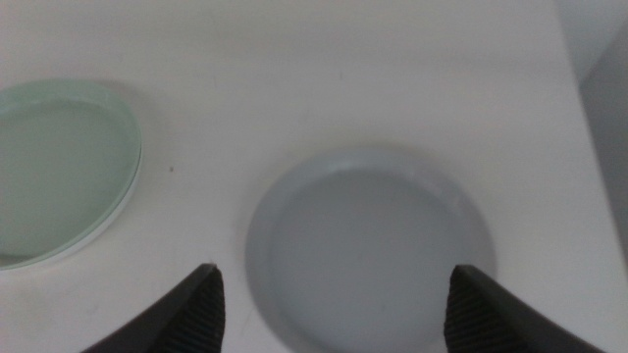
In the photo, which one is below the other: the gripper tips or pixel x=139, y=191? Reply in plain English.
The gripper tips appear below pixel x=139, y=191 in the photo.
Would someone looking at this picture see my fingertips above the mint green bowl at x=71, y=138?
No.
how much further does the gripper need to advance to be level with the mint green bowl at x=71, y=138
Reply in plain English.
28.3 centimeters forward.
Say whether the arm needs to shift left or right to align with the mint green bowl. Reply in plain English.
From what I can see, left.
